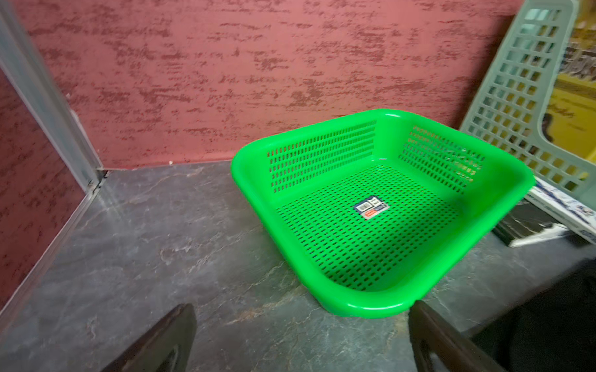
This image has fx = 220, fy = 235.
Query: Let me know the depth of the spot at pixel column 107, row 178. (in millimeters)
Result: Roughly 405 mm from the viewpoint.
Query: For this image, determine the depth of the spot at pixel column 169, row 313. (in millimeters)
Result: 86 mm from the camera.
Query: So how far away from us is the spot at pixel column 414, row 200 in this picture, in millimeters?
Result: Roughly 389 mm from the viewpoint.
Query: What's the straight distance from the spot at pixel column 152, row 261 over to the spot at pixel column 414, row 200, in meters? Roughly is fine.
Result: Roughly 0.41 m.
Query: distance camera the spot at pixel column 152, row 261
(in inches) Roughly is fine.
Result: Its depth is about 11 in.
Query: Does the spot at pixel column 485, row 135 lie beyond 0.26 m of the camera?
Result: Yes.
